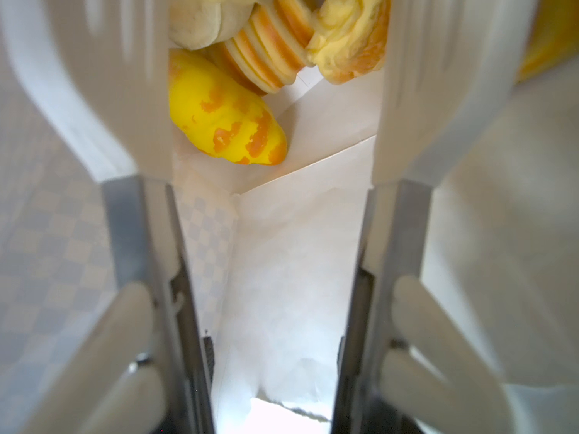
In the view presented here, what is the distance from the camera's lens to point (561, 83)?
0.135 metres

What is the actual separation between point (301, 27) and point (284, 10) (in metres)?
0.014

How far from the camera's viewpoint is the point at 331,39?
15.1cm

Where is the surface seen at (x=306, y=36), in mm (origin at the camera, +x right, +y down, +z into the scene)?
(10, -110, 164)

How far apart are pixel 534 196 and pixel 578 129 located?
0.035 m

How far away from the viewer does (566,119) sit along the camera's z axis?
13.7cm

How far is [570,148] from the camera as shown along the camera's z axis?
138mm

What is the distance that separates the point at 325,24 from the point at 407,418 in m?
0.171

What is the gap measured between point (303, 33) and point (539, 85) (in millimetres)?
132

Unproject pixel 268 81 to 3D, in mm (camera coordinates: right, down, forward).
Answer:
(-16, -95, 190)

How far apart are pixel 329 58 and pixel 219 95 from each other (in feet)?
0.285

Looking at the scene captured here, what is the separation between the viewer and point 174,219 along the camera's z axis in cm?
7.4

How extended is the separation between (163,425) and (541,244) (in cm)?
19.4

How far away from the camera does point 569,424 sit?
0.161 meters

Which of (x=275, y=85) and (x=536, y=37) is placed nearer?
(x=536, y=37)

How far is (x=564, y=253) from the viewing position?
14.7cm

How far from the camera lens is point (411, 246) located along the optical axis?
70mm

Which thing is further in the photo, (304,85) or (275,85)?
(304,85)

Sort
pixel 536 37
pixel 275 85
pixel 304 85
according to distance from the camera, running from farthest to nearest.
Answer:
pixel 304 85 > pixel 275 85 > pixel 536 37

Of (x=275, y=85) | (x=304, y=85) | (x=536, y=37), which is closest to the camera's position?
(x=536, y=37)

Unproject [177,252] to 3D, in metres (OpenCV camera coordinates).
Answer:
(-0.031, 0.009, 0.071)

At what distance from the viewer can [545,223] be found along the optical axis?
0.491 feet
